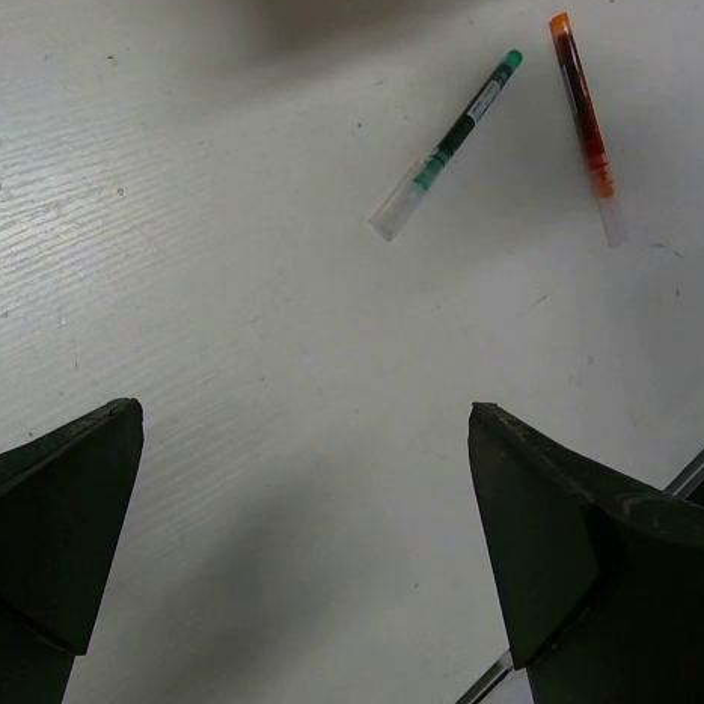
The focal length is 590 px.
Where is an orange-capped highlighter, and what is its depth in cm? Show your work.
Pixel: (587, 127)
Edge pixels: (557, 16), (619, 243)
Apparent size = √((619 − 557)² + (243 − 16)²) = 235 px
Physical size ≈ 14.2 cm
Distance from the camera = focal length × physical size ÷ apparent size = 590 × 14.2 ÷ 235 = 35.7 cm
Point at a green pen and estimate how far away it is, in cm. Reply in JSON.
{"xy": [410, 192], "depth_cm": 29.9}
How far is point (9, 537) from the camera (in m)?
0.089
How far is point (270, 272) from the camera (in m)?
0.263
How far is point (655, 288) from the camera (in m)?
0.386
